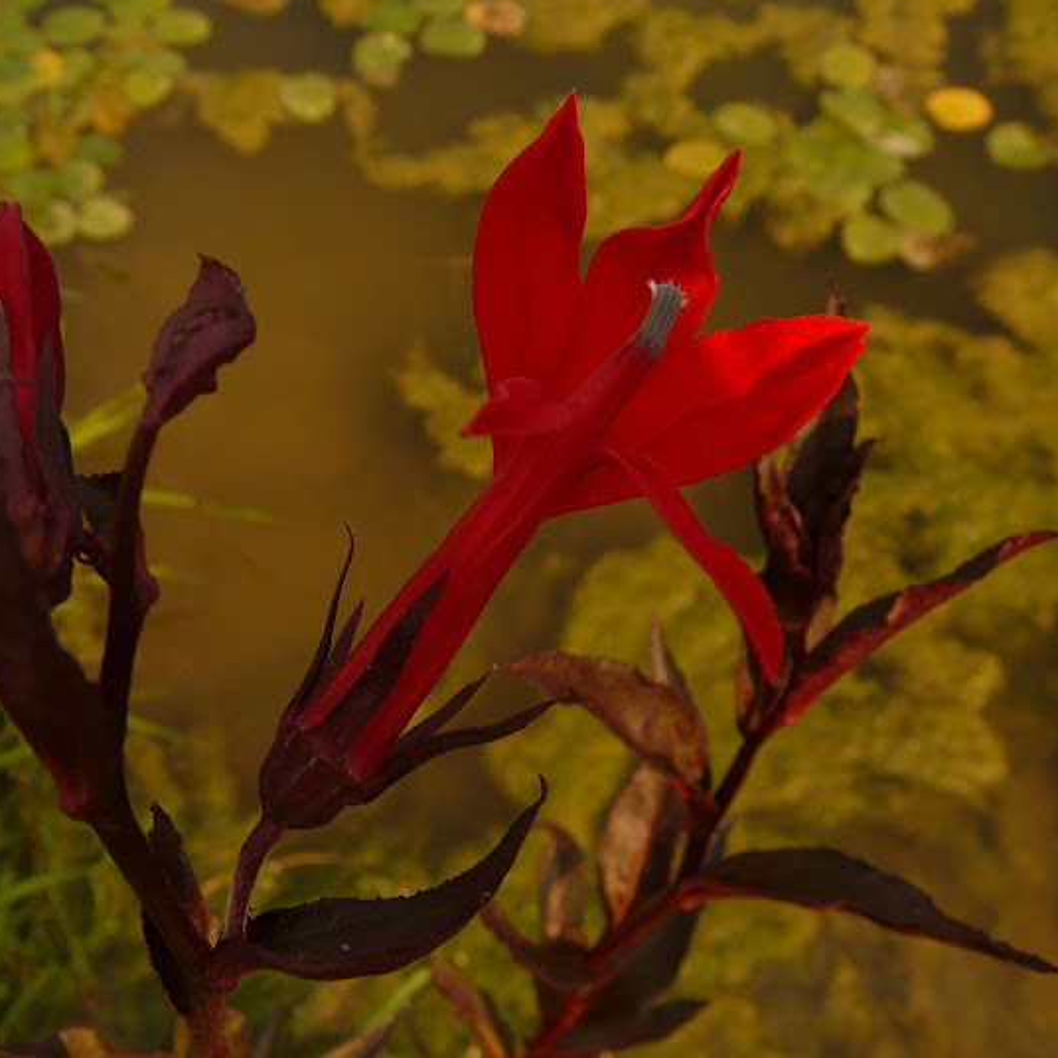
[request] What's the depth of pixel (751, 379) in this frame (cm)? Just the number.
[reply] 9.1
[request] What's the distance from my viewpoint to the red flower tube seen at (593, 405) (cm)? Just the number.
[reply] 8.7
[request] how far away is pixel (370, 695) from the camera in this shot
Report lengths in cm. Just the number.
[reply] 9.0
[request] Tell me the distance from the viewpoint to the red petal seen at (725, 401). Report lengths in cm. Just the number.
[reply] 9.1
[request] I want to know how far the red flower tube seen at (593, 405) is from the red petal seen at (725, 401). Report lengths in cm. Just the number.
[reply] 0.9
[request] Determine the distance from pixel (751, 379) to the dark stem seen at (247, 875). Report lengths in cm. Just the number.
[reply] 3.9
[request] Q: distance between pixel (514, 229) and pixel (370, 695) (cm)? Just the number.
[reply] 2.7
